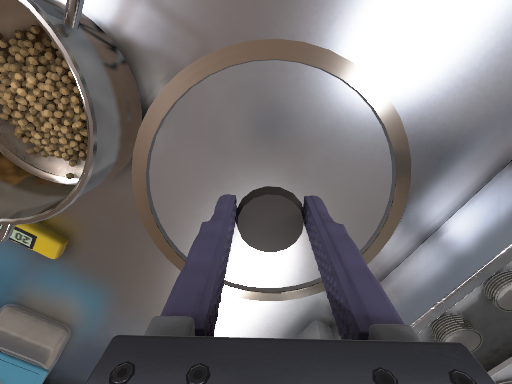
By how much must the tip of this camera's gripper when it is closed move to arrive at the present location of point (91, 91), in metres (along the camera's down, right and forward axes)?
(-0.088, -0.138, 0.029)

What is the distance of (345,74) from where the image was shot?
0.16m

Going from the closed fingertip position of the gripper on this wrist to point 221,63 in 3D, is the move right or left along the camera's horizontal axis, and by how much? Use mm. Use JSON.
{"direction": "left", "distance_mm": 31}

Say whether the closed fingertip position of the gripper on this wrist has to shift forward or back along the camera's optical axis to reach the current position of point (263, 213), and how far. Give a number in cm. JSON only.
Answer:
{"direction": "back", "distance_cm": 1.9}

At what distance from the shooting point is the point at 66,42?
184 mm

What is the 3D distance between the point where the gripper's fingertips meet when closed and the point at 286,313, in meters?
0.30

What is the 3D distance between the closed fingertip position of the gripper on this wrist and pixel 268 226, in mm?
19

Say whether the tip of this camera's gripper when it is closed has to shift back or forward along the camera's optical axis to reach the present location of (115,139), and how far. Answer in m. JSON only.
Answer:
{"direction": "forward", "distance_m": 0.069}

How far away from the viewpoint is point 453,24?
25.0cm

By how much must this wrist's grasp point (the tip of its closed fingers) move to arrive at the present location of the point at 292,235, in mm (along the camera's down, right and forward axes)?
(17, 13, -14)

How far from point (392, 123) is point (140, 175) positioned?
0.18 m

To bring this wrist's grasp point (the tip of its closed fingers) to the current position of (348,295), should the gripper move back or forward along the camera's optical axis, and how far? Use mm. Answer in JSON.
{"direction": "back", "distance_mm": 84}

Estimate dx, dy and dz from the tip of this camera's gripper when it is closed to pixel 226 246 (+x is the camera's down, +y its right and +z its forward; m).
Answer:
(0.015, -0.023, -0.053)

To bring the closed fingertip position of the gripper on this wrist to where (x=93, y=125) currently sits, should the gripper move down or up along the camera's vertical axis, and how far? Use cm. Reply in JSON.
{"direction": "up", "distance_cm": 6.1}

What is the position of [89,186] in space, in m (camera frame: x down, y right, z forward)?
(-0.005, -0.160, 0.242)

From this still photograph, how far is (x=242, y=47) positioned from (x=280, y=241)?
0.398 ft

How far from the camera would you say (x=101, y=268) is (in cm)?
37.5

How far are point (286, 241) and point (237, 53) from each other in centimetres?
12.0

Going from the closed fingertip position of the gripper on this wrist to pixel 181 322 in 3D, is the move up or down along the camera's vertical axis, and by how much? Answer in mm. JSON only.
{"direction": "down", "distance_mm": 27}

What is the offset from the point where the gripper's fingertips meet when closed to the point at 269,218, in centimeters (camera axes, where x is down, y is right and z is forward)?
(0.6, -0.1, -1.8)
